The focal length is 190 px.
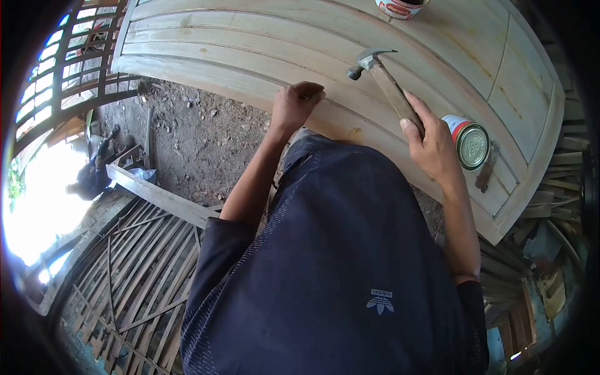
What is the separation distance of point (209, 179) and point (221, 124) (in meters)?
0.554

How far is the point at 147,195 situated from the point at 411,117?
1817 mm

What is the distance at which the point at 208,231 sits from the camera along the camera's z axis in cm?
29.4

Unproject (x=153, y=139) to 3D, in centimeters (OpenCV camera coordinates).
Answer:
(-162.4, -58.6, 155.6)

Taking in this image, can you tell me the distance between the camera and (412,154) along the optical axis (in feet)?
0.840

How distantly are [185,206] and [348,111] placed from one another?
123.1cm

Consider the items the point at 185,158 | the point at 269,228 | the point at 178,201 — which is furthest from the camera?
the point at 185,158

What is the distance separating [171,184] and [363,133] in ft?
6.975

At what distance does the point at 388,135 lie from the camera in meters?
0.412

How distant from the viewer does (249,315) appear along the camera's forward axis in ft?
0.497

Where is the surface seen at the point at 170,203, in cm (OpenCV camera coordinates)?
(-100.2, 7.7, 120.8)

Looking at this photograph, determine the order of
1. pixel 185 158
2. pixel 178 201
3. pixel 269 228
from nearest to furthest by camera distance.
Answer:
pixel 269 228
pixel 178 201
pixel 185 158

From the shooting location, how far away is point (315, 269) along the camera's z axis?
17.7cm

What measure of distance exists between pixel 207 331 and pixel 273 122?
0.363m

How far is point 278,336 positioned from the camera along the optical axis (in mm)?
132

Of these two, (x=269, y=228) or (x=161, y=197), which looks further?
(x=161, y=197)

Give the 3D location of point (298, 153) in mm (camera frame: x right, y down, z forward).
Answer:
(-12, -99, 467)

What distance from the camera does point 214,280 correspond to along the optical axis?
0.215m

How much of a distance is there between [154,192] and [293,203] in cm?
149.4

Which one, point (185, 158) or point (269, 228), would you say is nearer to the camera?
point (269, 228)

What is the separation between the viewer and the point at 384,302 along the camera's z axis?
0.491 ft

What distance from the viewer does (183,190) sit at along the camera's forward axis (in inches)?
71.41
